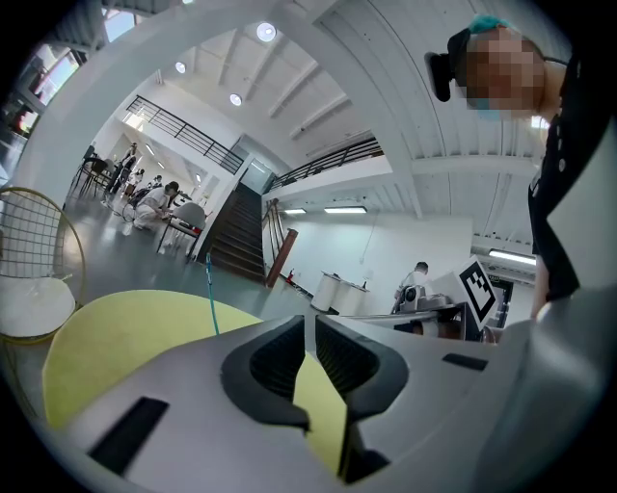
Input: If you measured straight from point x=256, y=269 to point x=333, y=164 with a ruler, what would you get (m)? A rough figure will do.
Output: Roughly 3.1 m
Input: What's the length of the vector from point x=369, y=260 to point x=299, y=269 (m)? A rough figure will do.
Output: Roughly 2.0 m
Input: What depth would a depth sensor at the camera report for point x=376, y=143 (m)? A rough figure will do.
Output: Roughly 2.4 m
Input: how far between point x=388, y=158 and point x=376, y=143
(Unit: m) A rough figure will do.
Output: Roughly 1.4 m
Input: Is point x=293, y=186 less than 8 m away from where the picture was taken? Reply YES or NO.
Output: YES
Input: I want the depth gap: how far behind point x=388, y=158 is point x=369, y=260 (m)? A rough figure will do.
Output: Roughly 1.3 m
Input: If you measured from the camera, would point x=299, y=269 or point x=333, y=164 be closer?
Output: Point x=333, y=164
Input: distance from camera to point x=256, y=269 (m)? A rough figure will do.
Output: Roughly 2.8 m
